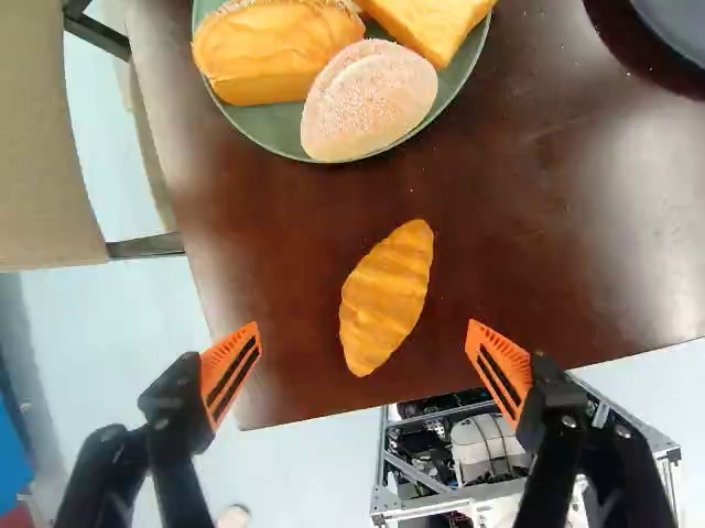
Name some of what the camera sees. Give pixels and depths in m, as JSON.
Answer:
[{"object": "green plate", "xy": [454, 85], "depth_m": 0.208}, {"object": "croissant", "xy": [388, 296], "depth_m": 0.203}]

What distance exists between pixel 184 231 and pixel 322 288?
15.4 centimetres

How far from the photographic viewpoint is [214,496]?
1.179m

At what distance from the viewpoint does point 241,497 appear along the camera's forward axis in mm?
1159

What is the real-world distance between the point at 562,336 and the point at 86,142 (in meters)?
1.726

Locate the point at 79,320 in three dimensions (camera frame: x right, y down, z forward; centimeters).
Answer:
(-130.3, 21.0, 117.3)

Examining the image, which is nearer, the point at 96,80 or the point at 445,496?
the point at 445,496

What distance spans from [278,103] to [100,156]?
1.375 m

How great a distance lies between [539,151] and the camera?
0.719 ft

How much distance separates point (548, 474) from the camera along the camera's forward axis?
8.5 centimetres

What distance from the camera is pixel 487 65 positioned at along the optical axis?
21.9 centimetres

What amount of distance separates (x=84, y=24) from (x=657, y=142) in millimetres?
892

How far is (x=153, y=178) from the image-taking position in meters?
0.536

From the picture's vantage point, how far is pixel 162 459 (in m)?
0.089

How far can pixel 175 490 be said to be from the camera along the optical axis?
8.2 centimetres

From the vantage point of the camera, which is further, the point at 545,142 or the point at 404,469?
the point at 404,469

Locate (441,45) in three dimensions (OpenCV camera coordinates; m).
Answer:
(0.059, -0.173, 0.194)

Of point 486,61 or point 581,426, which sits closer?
point 581,426
